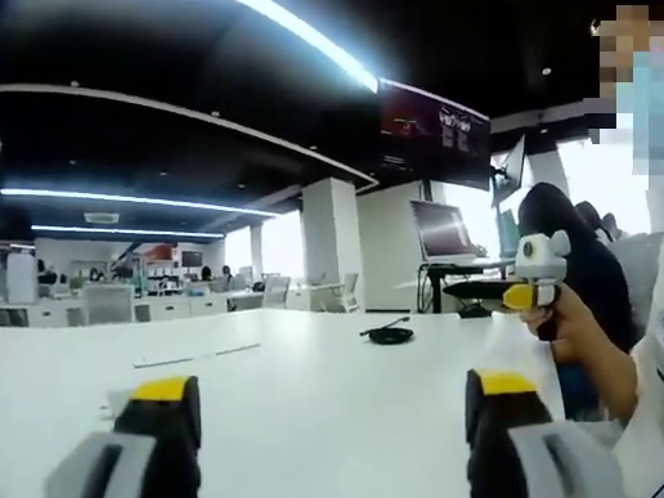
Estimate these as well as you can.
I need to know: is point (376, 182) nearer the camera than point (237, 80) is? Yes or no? no
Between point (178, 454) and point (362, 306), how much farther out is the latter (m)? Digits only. 5.10
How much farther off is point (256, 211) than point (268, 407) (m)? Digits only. 5.77
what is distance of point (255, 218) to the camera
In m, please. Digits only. 6.51
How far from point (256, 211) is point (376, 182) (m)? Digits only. 2.77
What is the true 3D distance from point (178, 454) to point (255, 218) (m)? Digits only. 6.77
